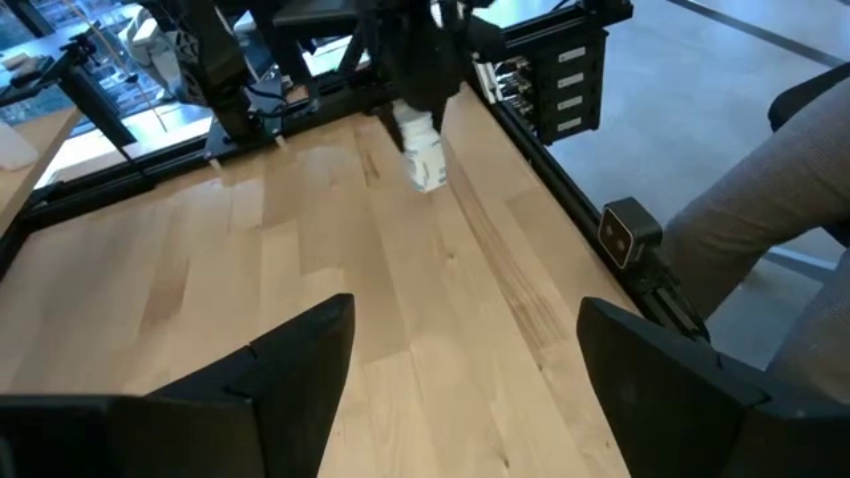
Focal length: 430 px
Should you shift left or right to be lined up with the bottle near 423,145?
left

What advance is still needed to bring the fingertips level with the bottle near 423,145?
34.7 cm

